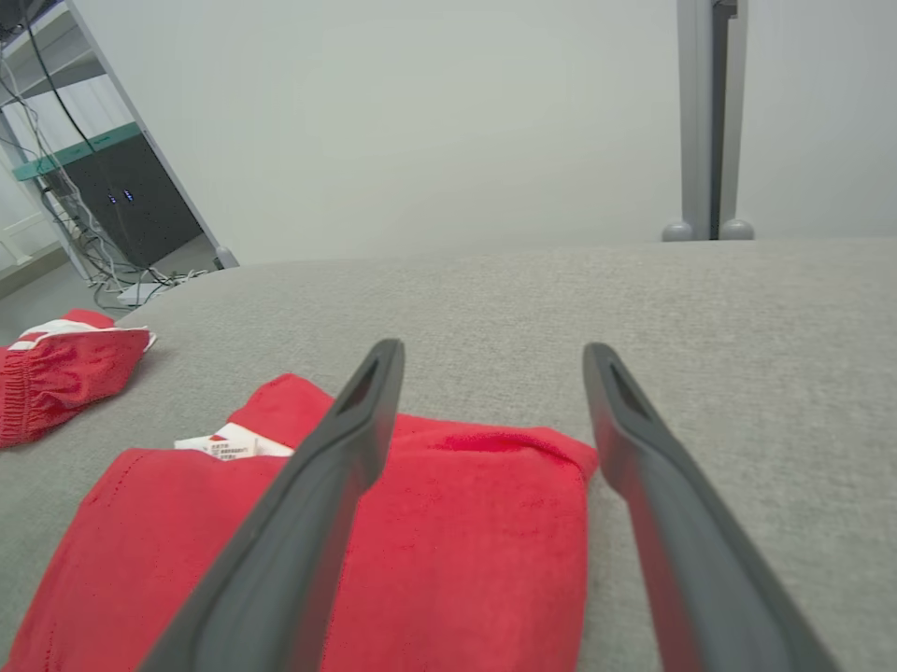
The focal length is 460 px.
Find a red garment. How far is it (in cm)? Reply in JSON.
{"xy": [67, 365], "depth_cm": 31.2}
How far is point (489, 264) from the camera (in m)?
0.387
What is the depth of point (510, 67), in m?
0.570
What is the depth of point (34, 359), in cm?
30.1
